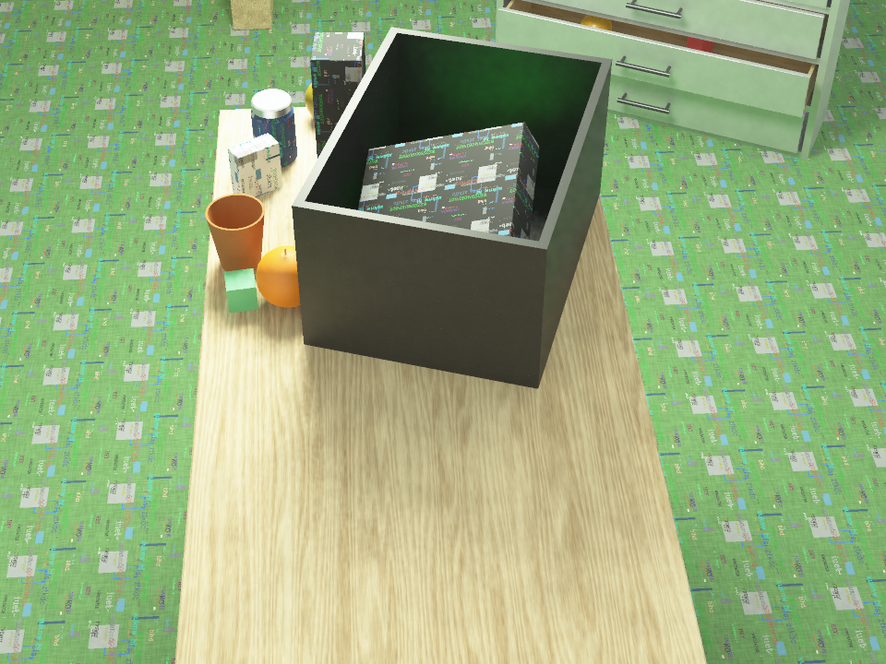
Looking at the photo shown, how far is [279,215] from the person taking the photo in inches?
80.95

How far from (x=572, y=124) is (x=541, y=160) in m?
0.079

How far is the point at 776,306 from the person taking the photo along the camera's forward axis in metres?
3.044

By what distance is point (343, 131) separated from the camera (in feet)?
5.991

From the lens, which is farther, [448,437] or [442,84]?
[442,84]

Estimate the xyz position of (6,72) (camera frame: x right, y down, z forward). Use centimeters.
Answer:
(-107.4, -64.0, 367.4)

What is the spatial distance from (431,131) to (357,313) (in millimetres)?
389

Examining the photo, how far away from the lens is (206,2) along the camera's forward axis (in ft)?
12.851

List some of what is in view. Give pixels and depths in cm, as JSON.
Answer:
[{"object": "cup", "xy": [237, 230], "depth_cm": 189.9}, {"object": "cube", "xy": [241, 290], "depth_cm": 188.8}]

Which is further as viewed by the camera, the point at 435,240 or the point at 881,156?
the point at 881,156

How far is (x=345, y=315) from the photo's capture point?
1812 millimetres

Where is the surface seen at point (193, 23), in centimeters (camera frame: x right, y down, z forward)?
(-64.3, -79.5, 384.0)

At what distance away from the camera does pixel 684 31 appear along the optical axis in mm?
3326

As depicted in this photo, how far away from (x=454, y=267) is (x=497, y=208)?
103 mm

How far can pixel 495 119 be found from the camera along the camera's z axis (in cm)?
203.9

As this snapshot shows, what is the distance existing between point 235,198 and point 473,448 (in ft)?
1.603

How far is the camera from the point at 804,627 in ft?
8.087

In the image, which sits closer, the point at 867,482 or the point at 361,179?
the point at 361,179
